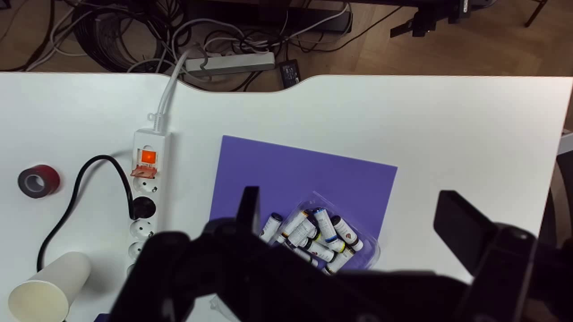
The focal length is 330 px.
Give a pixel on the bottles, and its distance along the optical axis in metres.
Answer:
(324, 223), 0.591 metres

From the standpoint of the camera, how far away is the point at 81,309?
2.044 ft

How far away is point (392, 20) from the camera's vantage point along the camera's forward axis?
1.269 metres

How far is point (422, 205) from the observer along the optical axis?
0.636 metres

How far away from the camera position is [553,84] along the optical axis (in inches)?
23.88

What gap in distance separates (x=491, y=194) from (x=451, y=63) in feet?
2.828

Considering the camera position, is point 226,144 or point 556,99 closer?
point 226,144

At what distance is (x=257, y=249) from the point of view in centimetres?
9.9

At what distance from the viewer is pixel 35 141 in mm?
541

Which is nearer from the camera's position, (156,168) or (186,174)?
(156,168)

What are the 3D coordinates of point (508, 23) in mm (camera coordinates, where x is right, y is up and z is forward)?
(879, 554, 1311)

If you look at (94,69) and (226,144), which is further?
(94,69)

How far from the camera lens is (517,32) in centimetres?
132.2

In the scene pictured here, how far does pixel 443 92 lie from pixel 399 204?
0.723ft

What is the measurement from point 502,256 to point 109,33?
53.42 inches

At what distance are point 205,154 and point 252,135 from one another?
0.294 feet

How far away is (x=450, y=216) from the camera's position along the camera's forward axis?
147 millimetres

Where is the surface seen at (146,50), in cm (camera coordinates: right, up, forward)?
(-51.1, 40.5, 118.1)
